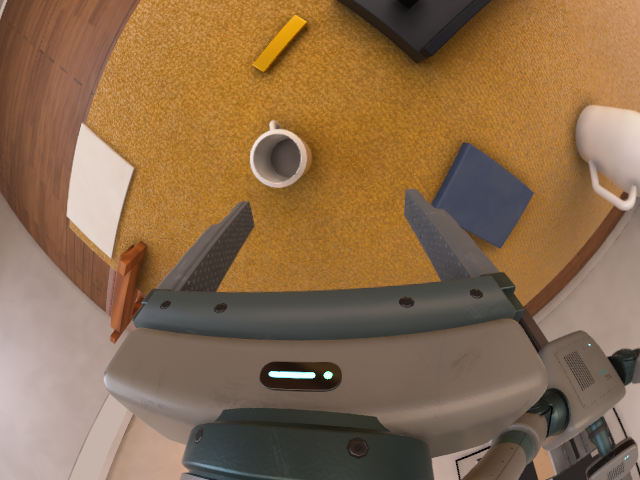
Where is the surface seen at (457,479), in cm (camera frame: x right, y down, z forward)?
(110.0, 191.6, 115.0)

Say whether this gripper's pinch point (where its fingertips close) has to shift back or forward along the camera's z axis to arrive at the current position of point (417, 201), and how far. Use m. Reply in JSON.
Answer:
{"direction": "back", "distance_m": 0.037}

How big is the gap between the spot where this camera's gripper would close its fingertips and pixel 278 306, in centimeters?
14.1

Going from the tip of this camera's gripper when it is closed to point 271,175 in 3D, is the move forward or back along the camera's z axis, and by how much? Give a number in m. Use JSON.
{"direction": "forward", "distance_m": 0.141}

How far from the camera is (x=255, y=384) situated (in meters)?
0.051

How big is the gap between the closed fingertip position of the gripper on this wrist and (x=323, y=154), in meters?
0.192

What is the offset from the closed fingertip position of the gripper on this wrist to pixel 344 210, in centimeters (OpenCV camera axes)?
(3.4, -2.1, 20.5)

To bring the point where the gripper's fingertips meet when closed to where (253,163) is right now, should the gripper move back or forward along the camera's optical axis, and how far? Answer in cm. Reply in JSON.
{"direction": "forward", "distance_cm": 9.4}

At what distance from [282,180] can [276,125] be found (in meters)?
0.079

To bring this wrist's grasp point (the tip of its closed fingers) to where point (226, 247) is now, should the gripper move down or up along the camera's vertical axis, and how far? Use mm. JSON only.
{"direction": "down", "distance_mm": 32}

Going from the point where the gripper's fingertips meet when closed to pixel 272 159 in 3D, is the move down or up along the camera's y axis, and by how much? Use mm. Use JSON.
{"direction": "up", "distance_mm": 97}

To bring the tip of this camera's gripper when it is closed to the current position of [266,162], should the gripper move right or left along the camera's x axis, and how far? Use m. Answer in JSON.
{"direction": "left", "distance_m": 0.084}

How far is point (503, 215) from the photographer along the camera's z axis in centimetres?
36.9

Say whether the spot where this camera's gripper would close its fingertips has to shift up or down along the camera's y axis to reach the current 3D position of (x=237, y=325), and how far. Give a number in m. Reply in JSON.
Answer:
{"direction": "down", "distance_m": 0.052}

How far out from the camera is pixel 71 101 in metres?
0.908

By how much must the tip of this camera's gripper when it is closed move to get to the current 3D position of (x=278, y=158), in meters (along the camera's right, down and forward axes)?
(-0.069, -0.098, 0.163)

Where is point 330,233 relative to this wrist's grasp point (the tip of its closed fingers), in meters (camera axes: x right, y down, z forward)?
(0.012, 0.016, 0.226)

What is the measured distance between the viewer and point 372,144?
0.357 m

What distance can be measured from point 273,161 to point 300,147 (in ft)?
0.313

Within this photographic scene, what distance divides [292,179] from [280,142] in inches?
3.79
